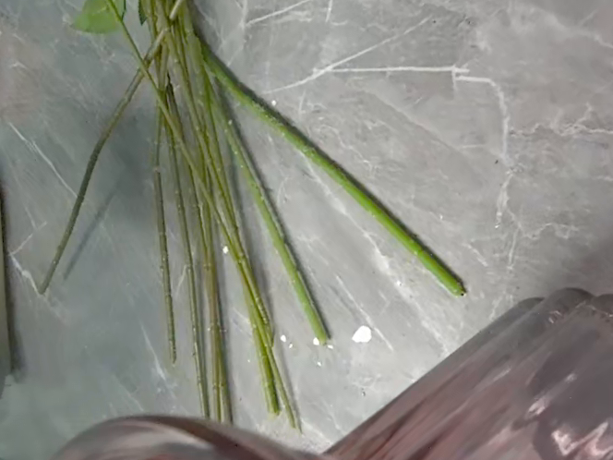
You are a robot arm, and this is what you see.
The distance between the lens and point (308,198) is 373 mm.
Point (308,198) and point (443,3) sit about 123 mm from each other.
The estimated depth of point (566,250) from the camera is 262 mm.
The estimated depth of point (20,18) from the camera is 595 mm.
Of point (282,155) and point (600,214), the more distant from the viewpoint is point (282,155).
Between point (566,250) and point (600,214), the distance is 21 mm.
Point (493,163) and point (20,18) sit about 451 mm from each other.
